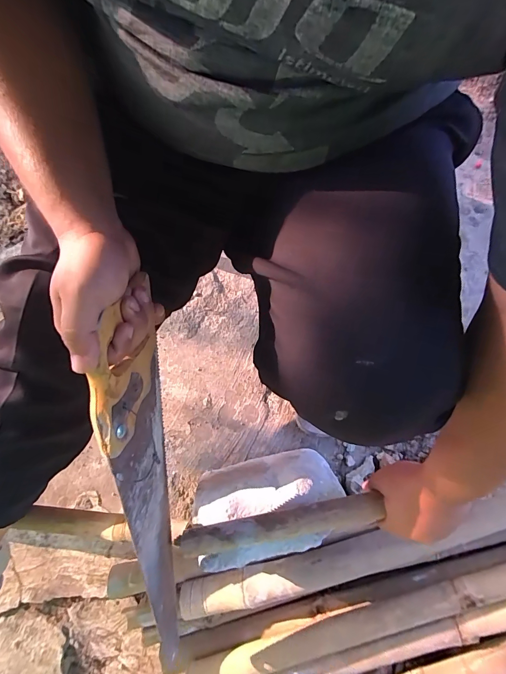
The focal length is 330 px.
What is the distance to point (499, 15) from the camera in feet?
0.472

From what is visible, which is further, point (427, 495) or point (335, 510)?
point (335, 510)

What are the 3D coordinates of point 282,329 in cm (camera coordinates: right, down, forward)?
(2.4, -0.6, 28.1)

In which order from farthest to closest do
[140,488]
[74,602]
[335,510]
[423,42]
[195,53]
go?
[74,602], [335,510], [140,488], [195,53], [423,42]

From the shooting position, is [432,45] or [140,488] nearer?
[432,45]

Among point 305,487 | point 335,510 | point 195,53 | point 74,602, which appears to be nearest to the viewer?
point 195,53

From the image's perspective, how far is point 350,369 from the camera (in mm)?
252

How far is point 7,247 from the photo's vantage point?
70.4 cm

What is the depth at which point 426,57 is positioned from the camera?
171 millimetres

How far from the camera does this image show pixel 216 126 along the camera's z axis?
25.6cm

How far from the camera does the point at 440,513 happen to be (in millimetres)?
350

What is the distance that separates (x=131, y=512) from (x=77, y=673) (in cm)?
53.8

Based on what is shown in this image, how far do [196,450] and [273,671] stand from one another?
1.159ft

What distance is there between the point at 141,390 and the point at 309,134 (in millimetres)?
259

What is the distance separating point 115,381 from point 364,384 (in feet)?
0.659

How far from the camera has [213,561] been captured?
422 millimetres

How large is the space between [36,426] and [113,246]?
0.252 m

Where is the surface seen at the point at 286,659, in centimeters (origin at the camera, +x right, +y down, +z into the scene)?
(5.1, 49.3, 48.5)

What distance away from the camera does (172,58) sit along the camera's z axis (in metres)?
0.221

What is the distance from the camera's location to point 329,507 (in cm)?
41.3

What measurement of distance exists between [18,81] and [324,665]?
2.535 ft

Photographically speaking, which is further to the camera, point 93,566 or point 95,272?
point 93,566

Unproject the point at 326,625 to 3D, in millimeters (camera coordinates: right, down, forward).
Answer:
(116, 456, 506)
